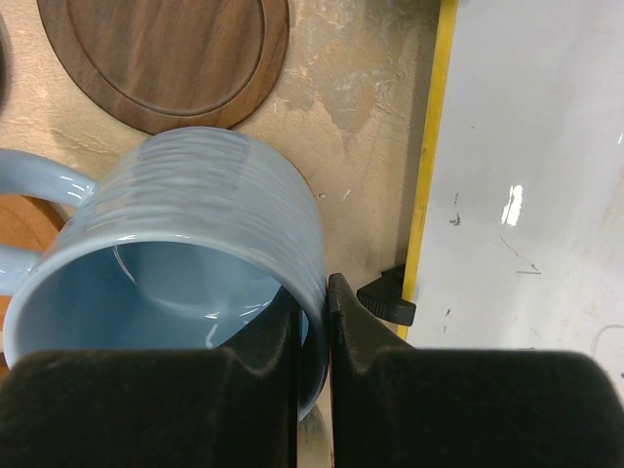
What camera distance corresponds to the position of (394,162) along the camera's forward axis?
19.2 centimetres

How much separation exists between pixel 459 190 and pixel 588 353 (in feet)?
0.33

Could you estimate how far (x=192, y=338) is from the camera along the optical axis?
6.31 inches

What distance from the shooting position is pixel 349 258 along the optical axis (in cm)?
21.6

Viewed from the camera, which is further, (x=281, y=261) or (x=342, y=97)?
(x=342, y=97)

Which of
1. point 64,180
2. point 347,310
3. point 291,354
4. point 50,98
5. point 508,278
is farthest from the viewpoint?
point 508,278

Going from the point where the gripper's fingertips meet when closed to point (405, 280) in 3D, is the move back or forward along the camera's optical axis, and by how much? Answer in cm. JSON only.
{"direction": "forward", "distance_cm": 4.7}

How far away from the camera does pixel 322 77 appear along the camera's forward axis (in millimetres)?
167

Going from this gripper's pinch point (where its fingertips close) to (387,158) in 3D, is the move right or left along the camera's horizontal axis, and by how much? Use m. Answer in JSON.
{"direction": "right", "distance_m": 0.035}

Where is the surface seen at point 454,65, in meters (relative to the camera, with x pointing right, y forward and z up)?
(0.051, 0.143, 0.065)

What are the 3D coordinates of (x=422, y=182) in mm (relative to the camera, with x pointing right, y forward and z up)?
(46, 170, 25)

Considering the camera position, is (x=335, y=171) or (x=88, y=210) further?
(x=335, y=171)

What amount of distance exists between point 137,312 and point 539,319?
0.18 metres

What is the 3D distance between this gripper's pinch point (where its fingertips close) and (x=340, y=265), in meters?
0.07

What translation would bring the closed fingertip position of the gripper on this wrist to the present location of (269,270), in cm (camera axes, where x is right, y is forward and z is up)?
(-1.2, -4.9, 0.8)

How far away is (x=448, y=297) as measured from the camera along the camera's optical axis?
193 mm

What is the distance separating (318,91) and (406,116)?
44 millimetres

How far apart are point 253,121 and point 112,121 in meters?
0.06

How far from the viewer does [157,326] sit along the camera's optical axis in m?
0.16

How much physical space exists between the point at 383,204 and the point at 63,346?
151 mm

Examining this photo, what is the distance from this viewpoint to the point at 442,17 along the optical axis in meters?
0.14

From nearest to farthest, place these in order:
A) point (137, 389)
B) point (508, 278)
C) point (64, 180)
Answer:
1. point (137, 389)
2. point (64, 180)
3. point (508, 278)

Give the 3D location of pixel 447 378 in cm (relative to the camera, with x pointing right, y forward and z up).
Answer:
(1.1, 3.3, -1.2)

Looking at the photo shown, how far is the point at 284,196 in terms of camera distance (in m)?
0.14

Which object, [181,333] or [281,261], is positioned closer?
[281,261]

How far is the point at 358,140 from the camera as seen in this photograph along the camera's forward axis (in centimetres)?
18.3

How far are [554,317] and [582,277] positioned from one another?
2.4 cm
